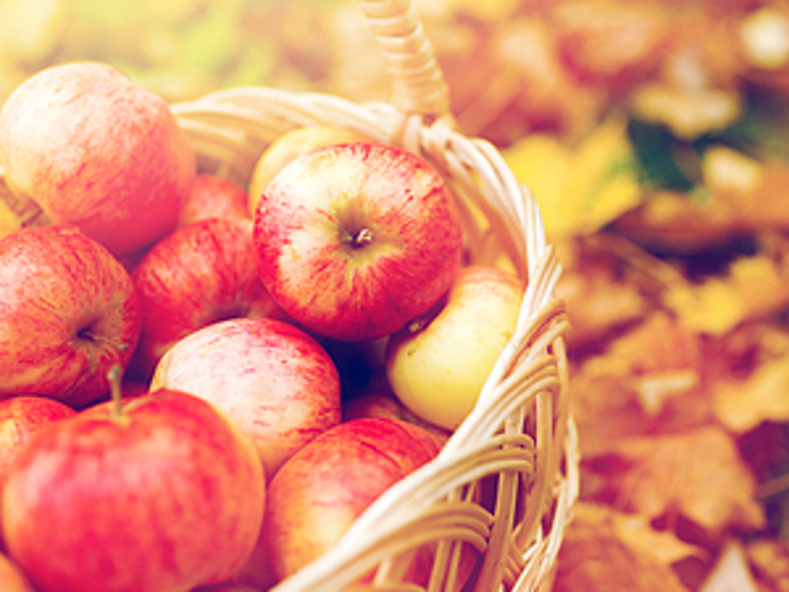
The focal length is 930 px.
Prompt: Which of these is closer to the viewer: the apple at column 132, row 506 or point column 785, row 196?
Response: apple at column 132, row 506

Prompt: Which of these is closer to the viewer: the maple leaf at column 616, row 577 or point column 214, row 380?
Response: point column 214, row 380

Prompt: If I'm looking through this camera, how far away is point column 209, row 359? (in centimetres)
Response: 32.3

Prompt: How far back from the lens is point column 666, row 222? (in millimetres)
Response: 575

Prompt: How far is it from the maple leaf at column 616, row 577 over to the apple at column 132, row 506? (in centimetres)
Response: 20.7

